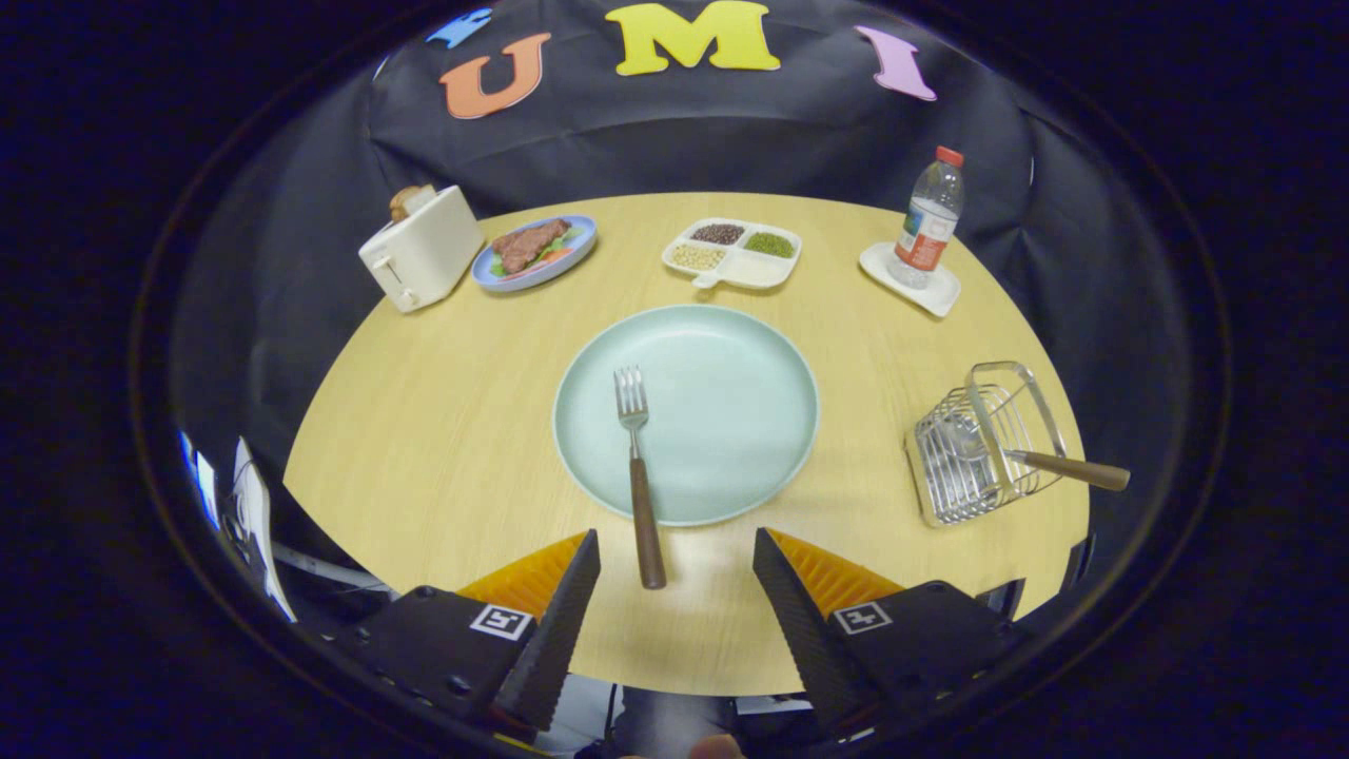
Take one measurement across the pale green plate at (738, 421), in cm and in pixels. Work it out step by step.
Real span ≈ 19.9 cm
Opposite edges: (553, 415), (819, 415)
Apparent span = 819 - 553 = 266 px
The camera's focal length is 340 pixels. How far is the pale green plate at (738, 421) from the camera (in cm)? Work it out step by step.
Distance from the camera = focal length * real span / apparent span = 340 * 19.9 / 266 = 25.4 cm
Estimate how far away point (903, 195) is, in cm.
56.3
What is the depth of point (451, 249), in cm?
39.7
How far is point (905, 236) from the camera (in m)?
0.304
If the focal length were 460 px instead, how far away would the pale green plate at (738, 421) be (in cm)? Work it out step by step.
Distance from the camera = focal length * real span / apparent span = 460 * 19.9 / 266 = 34.4 cm
